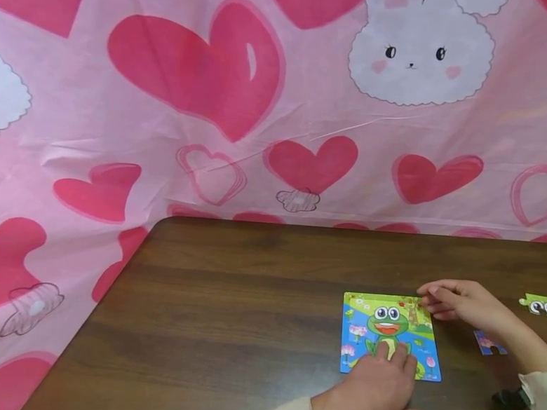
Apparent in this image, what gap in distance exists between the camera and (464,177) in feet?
1.752

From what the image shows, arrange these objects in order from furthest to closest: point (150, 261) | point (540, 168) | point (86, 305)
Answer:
point (150, 261) > point (86, 305) > point (540, 168)

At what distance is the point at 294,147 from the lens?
535 millimetres

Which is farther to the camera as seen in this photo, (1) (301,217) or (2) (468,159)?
(1) (301,217)

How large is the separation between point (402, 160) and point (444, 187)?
111 millimetres

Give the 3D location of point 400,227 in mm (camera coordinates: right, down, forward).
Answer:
(272, 53, 668)

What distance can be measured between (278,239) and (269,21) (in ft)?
1.556

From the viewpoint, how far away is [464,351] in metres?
0.477

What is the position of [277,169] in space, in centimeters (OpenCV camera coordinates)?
(0.9, -7.1, 58.6)

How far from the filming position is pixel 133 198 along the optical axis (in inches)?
25.78

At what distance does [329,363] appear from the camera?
49.3cm

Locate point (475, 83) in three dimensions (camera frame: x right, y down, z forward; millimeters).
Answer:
(263, -177, 392)

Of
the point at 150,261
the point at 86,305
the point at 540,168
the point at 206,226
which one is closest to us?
the point at 540,168

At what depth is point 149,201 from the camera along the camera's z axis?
0.687 metres

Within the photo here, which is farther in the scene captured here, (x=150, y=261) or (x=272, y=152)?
(x=150, y=261)

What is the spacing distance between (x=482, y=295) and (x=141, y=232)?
0.664 meters

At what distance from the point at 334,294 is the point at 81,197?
1.537 ft

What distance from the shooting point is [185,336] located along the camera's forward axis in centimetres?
55.8

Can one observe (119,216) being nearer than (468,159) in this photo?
No

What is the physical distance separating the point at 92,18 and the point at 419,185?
0.531m

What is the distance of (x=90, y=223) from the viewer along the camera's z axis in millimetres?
570

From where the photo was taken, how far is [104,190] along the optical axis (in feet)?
2.012

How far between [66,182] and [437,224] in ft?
2.197
